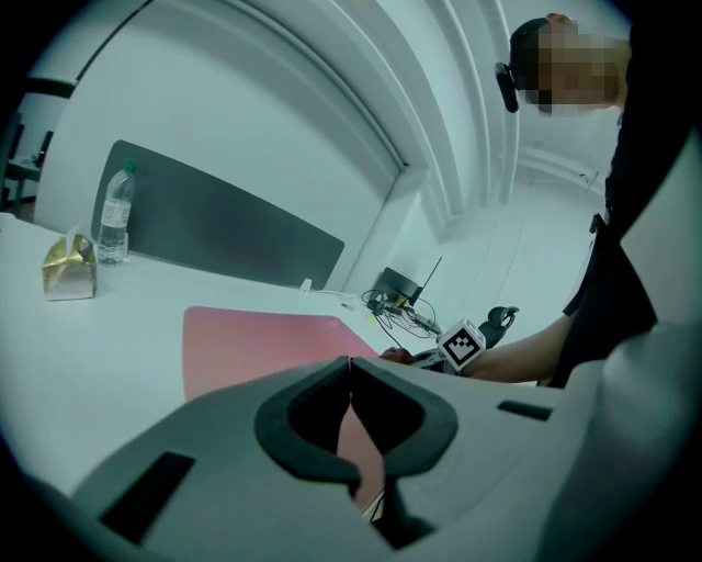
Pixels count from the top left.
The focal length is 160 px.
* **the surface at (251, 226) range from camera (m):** 0.417
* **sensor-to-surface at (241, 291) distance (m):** 0.406
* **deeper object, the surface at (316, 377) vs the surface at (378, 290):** surface at (378, 290)
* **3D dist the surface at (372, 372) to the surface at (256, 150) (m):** 0.810
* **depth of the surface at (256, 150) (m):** 0.510
